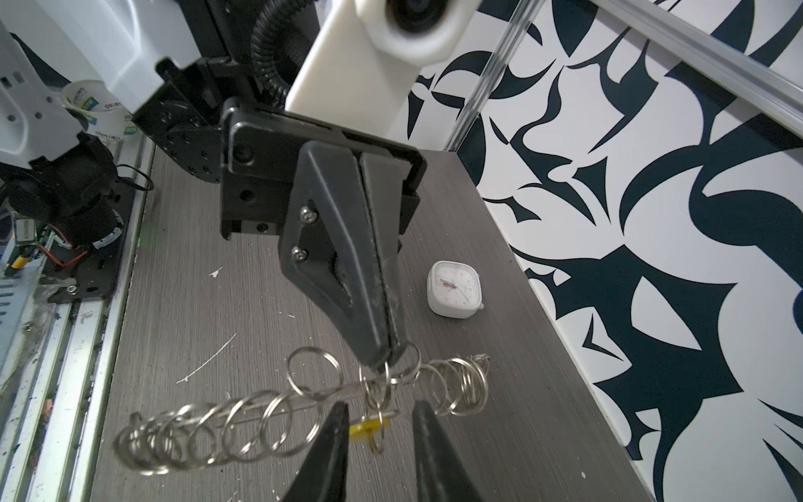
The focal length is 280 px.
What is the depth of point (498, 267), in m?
0.622
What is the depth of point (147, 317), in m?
0.367
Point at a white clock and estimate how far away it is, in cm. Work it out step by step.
Pixel: (453, 281)
Endpoints: (455, 262), (455, 317)
Size in pixels = 317 - 262 = 55 px
Real size ≈ 9.7 cm
Depth = focal length × real size / size in pixels = 280 × 9.7 / 55 = 49.4 cm
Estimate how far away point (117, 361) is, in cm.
33.2
